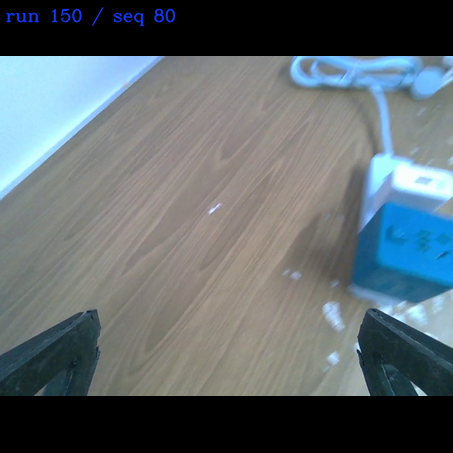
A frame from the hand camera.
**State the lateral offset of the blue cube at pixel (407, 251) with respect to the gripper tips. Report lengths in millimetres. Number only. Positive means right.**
137

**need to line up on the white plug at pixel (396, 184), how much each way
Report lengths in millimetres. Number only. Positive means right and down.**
[153, -1]

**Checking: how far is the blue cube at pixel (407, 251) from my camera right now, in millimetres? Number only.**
209

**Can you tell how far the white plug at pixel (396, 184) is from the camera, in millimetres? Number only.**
249

